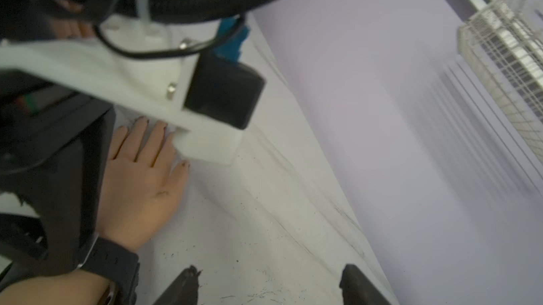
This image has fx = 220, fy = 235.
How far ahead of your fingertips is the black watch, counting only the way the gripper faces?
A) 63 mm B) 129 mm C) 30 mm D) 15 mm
C)
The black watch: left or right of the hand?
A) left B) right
A)
